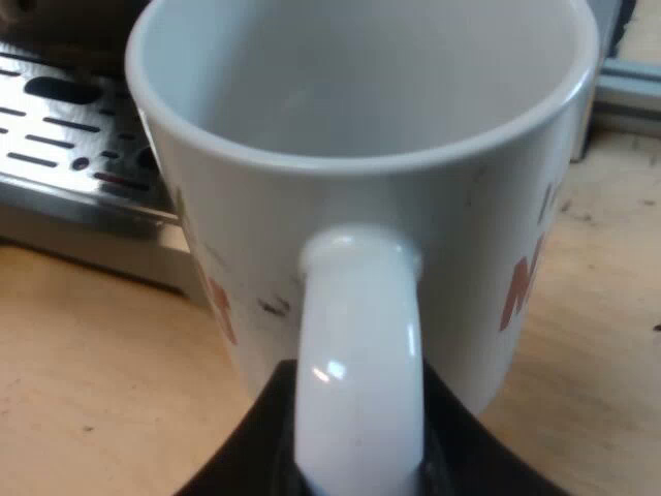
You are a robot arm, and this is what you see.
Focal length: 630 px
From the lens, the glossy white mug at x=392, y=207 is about 92 mm away.
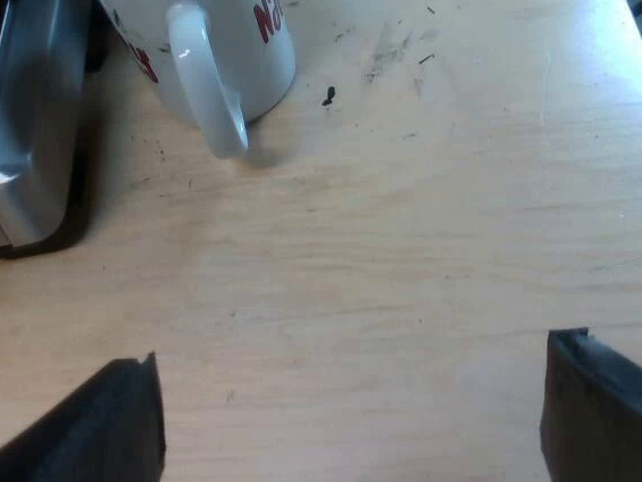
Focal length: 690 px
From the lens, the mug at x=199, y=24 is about 298 mm away.
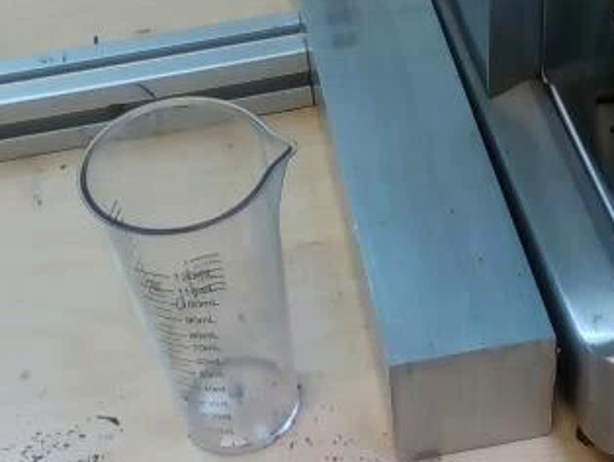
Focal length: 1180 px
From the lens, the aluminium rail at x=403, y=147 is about 413 mm away.
